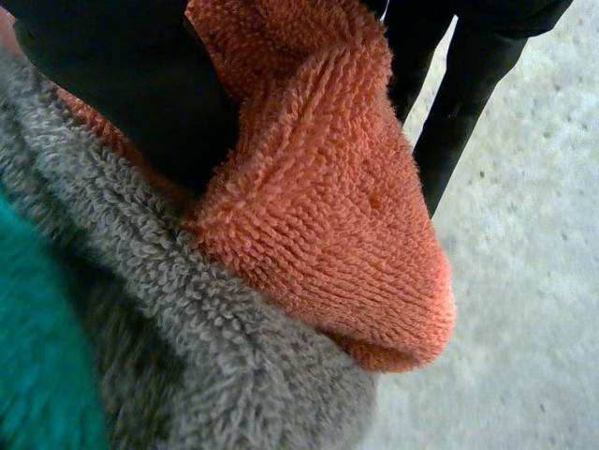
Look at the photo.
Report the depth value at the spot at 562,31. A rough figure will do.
The camera is 53 centimetres from the spot at 562,31.
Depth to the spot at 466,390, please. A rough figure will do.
Looks like 48 centimetres.
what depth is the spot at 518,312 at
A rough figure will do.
Its depth is about 49 centimetres.
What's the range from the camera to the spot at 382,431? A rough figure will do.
Approximately 49 centimetres.
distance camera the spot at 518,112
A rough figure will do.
Somewhere near 52 centimetres.
